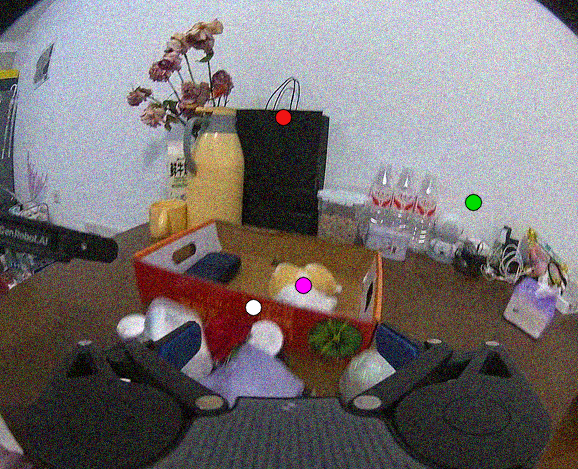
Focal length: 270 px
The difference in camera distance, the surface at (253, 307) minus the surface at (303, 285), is -6.0 centimeters.
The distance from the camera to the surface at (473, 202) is 61.7 centimeters.
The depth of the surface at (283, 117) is 60.1 centimeters.
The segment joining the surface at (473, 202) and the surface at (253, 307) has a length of 68.4 centimeters.
